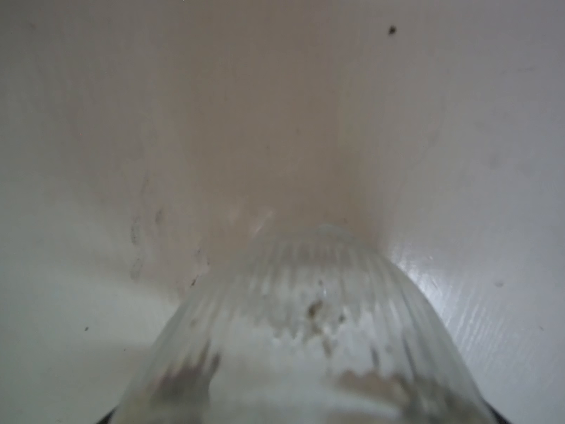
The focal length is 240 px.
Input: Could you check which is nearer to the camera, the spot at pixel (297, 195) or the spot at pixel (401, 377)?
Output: Of the spot at pixel (297, 195) and the spot at pixel (401, 377), the lower depth value goes to the spot at pixel (401, 377).
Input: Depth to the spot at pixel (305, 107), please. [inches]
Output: From the viewpoint of this photo, the spot at pixel (305, 107) is 3.2 inches away.
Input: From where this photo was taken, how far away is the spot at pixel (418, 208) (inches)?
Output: The range from the camera to the spot at pixel (418, 208) is 3.4 inches.
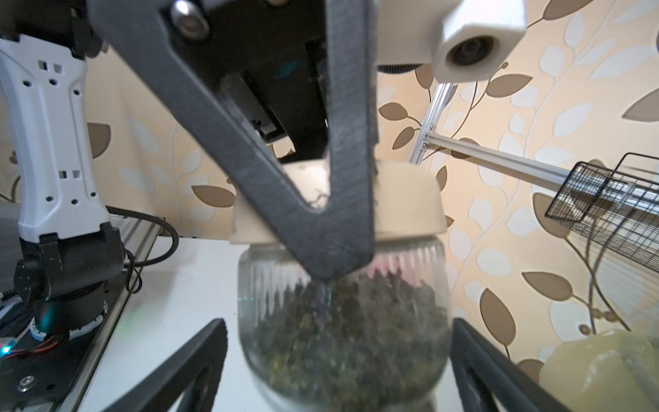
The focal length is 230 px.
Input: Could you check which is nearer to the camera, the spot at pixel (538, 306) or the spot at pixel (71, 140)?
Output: Of the spot at pixel (538, 306) and the spot at pixel (71, 140), the lower depth value goes to the spot at pixel (71, 140).
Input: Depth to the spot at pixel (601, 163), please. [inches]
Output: From the viewpoint of this photo, the spot at pixel (601, 163) is 17.6 inches away.
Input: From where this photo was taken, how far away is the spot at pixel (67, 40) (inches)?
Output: The range from the camera to the spot at pixel (67, 40) is 9.1 inches.
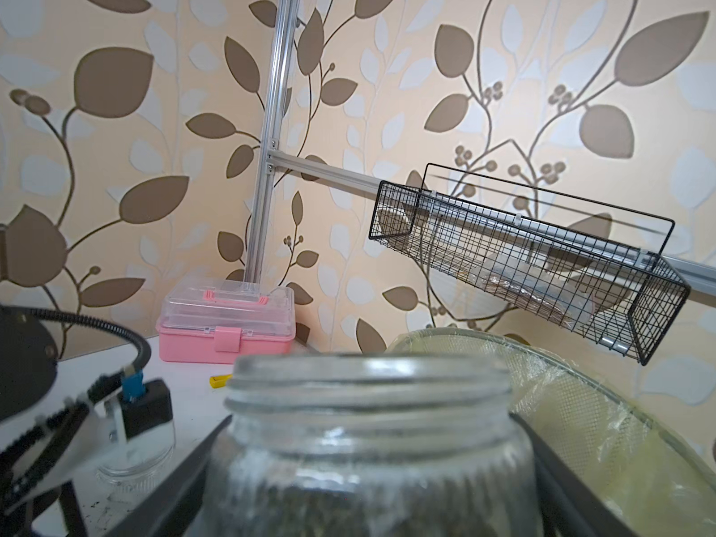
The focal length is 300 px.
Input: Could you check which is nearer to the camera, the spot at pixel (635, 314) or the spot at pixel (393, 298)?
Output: Of the spot at pixel (635, 314) and the spot at pixel (393, 298), the lower depth value goes to the spot at pixel (635, 314).
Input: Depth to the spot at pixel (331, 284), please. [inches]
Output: From the viewpoint of this photo, the spot at pixel (331, 284) is 30.5 inches away.
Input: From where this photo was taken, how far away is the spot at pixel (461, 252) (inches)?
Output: The range from the camera to the spot at pixel (461, 252) is 21.9 inches.
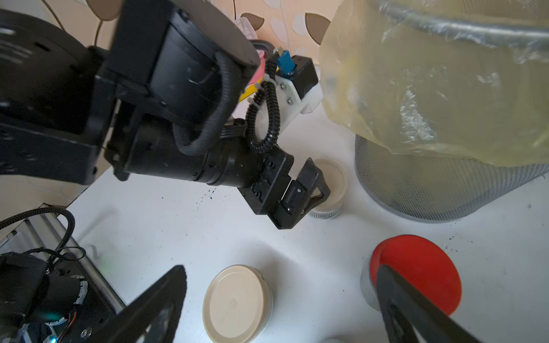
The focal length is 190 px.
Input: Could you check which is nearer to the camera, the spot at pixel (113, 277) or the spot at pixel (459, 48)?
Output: Of the spot at pixel (113, 277) and the spot at pixel (459, 48), the lower depth value goes to the spot at pixel (459, 48).
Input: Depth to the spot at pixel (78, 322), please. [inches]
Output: From the viewpoint of this photo, the spot at pixel (78, 322) is 13.3 inches away.
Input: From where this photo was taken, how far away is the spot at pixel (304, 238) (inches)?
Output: The range from the camera to the spot at pixel (304, 238) is 13.1 inches.
